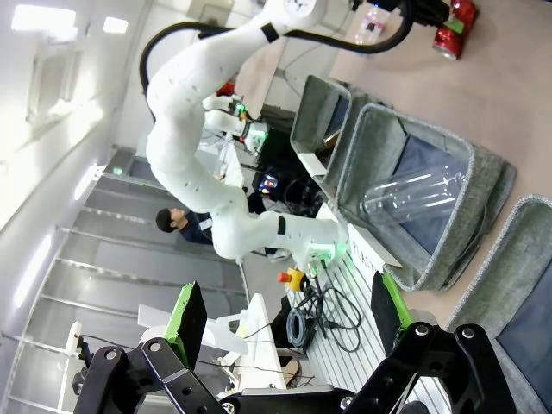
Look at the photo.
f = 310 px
(1) What's the camera's distance to the spot at pixel (260, 74), in m?
Solution: 1.94
(2) What's the z-distance of the spot at pixel (477, 298) from the camera, in m?
Solution: 0.32
(3) how far apart the spot at pixel (526, 117) and the spot at pixel (122, 223)
I need it in m.
Solution: 4.66
(4) Work out how far the spot at pixel (106, 293) is from the camera's viewpoint. I need it in m.
Solution: 3.26
(5) What is the depth value of the spot at pixel (526, 117), in m?
Solution: 0.33
